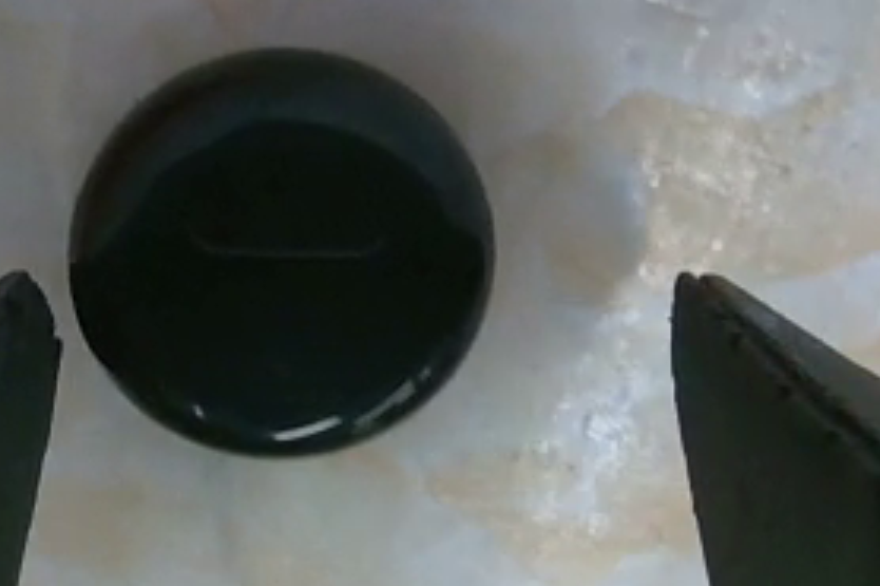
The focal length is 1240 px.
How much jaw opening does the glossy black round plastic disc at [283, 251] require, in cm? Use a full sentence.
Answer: The physical width of the glossy black round plastic disc at [283, 251] comes out to 4.7 cm.
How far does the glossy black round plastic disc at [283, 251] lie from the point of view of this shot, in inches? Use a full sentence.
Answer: The z-distance from the camera to the glossy black round plastic disc at [283, 251] is 5.4 in.
